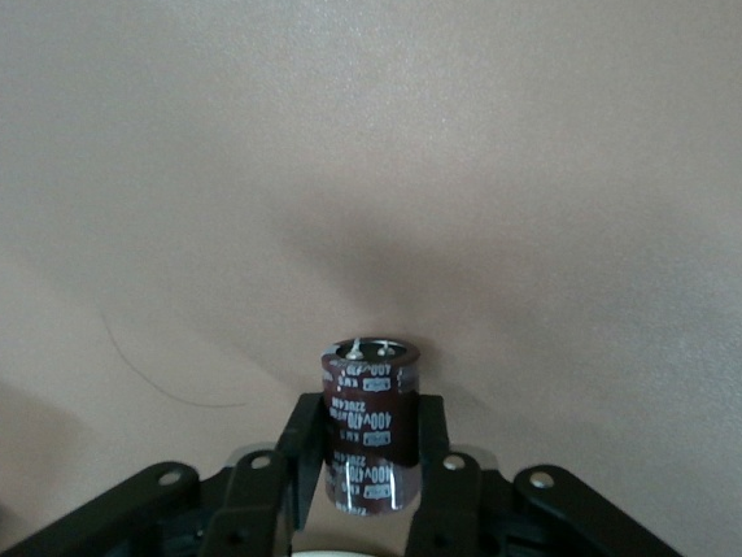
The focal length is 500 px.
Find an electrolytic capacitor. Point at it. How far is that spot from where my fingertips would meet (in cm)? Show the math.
Where the fingertips would meet: pixel (369, 441), depth ≈ 16.4 cm
Electrolytic capacitor: pixel (369, 407), depth ≈ 14.1 cm
Forward = object depth - fingertip depth = 14.1 - 16.4 = -2.3 cm
Right of the fingertips ≈ 0.1 cm
Down from the fingertips ≈ -1.8 cm
Distance = √(forward² + right² + down²) = √((-2.3)² + 0.1² + (-1.8)²) = 2.9 cm
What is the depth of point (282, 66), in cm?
16.6
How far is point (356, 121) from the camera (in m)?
0.166
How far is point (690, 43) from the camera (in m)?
0.151
